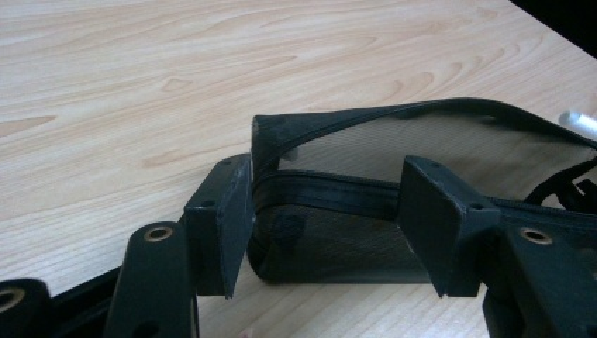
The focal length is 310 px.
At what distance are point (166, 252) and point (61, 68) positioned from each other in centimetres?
21.1

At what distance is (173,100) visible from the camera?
0.678 feet

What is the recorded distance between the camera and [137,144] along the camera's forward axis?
0.597 ft

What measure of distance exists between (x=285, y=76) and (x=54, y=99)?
0.154 m

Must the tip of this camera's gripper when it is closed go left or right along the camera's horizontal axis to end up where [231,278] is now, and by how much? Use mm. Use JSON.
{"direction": "left", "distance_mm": 27}

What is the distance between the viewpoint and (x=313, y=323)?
0.477 feet

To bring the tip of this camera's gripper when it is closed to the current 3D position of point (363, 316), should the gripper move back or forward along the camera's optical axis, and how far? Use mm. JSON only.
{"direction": "forward", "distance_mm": 38}

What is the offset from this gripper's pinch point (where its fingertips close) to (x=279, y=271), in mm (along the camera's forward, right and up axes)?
(29, -19, -40)

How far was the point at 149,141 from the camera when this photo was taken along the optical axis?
18.5 centimetres

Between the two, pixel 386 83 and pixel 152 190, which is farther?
pixel 386 83

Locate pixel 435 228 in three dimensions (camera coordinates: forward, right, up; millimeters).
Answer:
(80, 36, -16)

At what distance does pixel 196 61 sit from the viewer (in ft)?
0.766

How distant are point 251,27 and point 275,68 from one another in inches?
2.22

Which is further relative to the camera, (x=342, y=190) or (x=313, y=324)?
(x=313, y=324)

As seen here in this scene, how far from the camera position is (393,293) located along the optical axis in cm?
15.9

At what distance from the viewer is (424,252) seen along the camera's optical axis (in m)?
0.086

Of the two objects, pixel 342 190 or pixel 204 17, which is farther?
pixel 204 17

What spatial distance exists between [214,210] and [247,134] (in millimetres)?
136

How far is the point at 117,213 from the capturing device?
0.157m

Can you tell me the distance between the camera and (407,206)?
0.319ft

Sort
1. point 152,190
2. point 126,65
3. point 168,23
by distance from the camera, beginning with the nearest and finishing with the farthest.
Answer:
point 152,190, point 126,65, point 168,23

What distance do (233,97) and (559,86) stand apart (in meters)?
0.342

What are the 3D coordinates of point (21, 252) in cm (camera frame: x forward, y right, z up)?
(13.9, -12.7, -3.8)

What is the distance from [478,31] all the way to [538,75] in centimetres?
8.3

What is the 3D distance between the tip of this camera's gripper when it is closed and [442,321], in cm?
10.6

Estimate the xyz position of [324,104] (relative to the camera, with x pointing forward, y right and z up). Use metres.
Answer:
(0.234, 0.020, 0.049)

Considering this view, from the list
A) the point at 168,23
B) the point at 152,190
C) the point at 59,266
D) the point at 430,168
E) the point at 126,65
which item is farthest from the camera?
the point at 168,23
